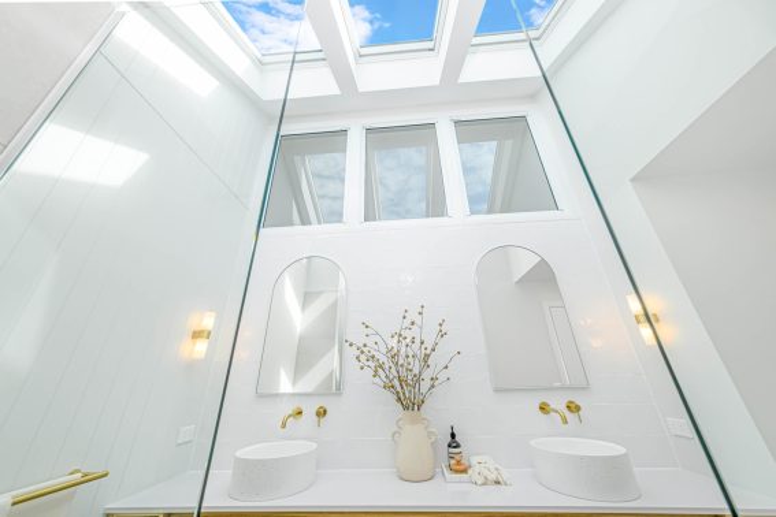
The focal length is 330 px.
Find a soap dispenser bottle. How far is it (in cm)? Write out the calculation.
Pixel: (456, 454)
Edge pixels: (450, 426), (459, 471)
Span in pixels = √((459 − 450)² + (471 − 426)²) = 46 px
True span ≈ 19.2 cm
Distance from the camera = focal length × true span / span in pixels = 330 × 19.2 / 46 = 137.7 cm
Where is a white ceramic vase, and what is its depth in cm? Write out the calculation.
Pixel: (414, 447)
Edge pixels: (411, 412), (418, 480)
Span in pixels = √((418 − 411)² + (480 − 412)²) = 68 px
True span ≈ 28.3 cm
Distance from the camera = focal length × true span / span in pixels = 330 × 28.3 / 68 = 137.3 cm
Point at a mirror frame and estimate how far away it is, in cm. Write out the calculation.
Pixel: (485, 337)
Edge pixels: (492, 248), (553, 389)
Span in pixels = √((553 − 492)² + (389 − 248)²) = 154 px
True span ≈ 77.8 cm
Distance from the camera = focal length × true span / span in pixels = 330 × 77.8 / 154 = 166.7 cm
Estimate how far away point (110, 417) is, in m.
1.061
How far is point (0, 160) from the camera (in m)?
0.882
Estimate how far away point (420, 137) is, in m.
2.415
